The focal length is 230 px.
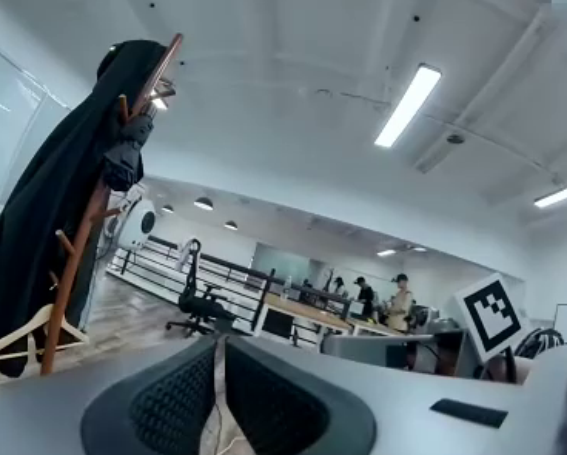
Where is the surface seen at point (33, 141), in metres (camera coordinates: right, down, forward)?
(-3.306, -1.242, 1.899)

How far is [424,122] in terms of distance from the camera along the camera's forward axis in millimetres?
3174

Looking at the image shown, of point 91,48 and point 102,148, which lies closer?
point 102,148

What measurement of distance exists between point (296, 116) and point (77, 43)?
150.31 inches

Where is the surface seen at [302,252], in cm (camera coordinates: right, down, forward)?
(48.1, 60.4, 583.6)

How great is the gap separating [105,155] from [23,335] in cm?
52.9

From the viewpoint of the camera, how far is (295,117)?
4070 mm

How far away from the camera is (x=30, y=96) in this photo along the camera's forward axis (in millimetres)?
1655

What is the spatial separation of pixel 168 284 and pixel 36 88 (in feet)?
12.768

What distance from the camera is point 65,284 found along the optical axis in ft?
1.410

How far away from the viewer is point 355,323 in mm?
3530

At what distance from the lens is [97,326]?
172.2cm

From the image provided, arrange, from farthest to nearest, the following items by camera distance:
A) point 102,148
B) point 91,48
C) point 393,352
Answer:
point 91,48 > point 102,148 > point 393,352

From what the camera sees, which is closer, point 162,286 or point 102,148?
point 102,148

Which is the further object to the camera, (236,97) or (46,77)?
(236,97)

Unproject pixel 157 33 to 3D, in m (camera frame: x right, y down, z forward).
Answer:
(-1.678, -2.958, 2.527)

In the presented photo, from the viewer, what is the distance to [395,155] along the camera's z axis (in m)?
4.135

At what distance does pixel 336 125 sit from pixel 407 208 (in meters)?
1.883

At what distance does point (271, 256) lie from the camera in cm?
581.3

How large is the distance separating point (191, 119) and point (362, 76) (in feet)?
10.369

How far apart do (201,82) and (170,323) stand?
3.924m

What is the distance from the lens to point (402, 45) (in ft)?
7.309

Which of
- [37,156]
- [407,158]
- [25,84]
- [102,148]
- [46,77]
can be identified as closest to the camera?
[37,156]
